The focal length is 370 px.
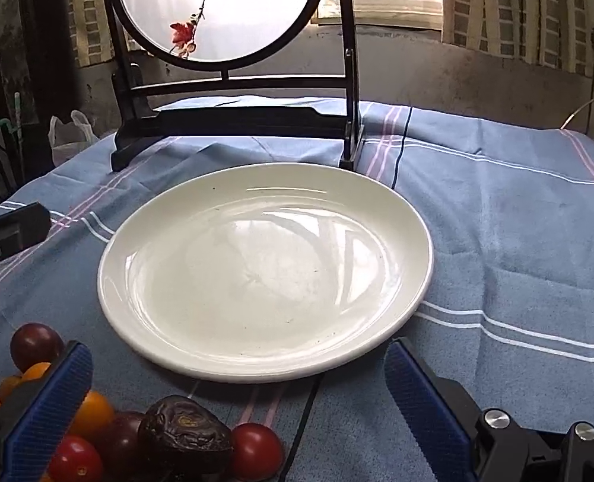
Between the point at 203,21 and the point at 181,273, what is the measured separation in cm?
33.7

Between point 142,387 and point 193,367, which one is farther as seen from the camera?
point 142,387

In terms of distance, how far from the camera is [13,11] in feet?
3.31

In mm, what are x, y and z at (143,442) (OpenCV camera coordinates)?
(-64, 90, 133)

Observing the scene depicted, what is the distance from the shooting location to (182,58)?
1.421 feet

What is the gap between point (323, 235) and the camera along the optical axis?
1.034 feet

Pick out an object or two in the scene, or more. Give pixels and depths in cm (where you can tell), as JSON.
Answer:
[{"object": "thin black cable", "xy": [302, 427]}, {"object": "round white ceramic plate", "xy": [267, 269], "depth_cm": 28.5}]

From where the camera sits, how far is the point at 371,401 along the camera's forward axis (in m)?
0.19

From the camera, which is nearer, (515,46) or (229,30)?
(229,30)

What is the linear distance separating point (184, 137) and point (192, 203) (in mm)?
249

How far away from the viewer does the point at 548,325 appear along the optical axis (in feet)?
0.73

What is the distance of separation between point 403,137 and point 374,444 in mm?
448

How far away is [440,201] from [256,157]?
0.25 meters

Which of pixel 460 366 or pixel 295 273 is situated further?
pixel 295 273

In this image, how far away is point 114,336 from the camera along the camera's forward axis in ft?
0.78

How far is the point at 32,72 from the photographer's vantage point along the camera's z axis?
114.4 centimetres

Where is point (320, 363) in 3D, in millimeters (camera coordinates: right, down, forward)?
(13, 62, 177)

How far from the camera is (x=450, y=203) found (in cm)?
36.4
